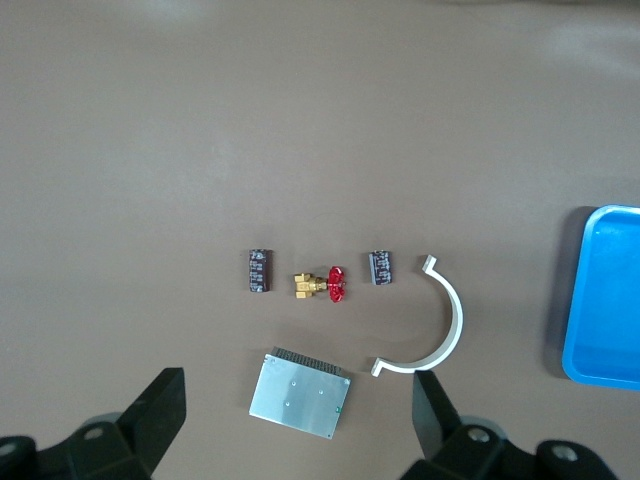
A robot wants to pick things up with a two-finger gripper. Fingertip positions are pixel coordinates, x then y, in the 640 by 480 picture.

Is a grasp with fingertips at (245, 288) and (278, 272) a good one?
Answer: Yes

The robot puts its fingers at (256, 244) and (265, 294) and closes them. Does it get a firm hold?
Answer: Yes

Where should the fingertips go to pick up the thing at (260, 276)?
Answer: [[246, 269], [275, 269]]

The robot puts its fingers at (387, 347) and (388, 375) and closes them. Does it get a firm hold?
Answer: Yes

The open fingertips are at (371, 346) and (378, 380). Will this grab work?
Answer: Yes

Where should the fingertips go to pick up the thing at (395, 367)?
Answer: [[387, 349], [390, 373]]

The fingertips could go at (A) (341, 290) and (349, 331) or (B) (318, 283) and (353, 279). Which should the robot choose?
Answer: B

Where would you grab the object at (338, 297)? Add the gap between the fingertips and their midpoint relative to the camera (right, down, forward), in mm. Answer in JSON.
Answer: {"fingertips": [[333, 311], [336, 253]], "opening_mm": 87, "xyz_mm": [17, 57, 574]}

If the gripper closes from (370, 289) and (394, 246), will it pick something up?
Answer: Yes

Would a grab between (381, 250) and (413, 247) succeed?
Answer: No

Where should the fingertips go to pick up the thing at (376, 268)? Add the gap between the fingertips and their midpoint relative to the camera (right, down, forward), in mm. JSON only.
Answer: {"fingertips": [[363, 268], [395, 264]], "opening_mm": 48, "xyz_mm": [84, 33, 580]}

